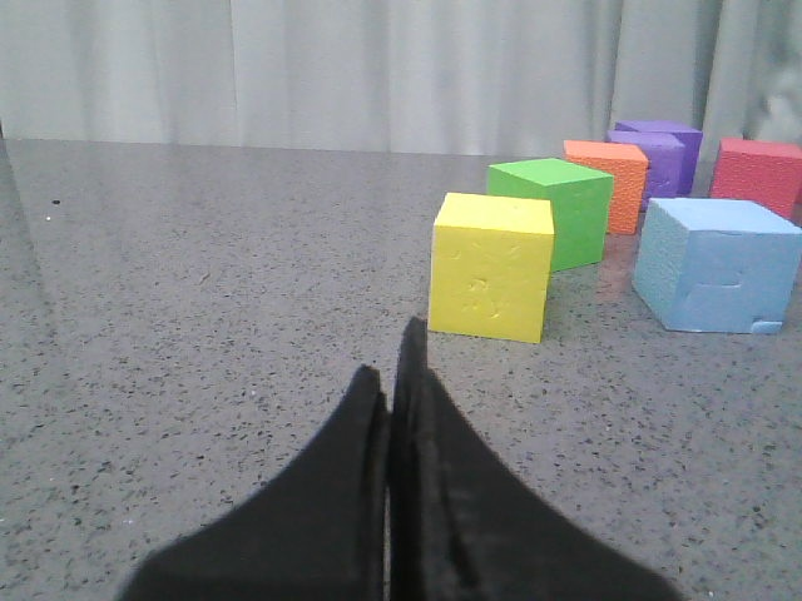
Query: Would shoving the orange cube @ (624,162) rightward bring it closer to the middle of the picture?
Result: no
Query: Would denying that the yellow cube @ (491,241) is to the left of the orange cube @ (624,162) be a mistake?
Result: yes
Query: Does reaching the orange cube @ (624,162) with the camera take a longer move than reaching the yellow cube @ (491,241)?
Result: yes
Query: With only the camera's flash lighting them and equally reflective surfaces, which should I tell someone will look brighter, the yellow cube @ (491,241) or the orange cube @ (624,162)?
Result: the yellow cube
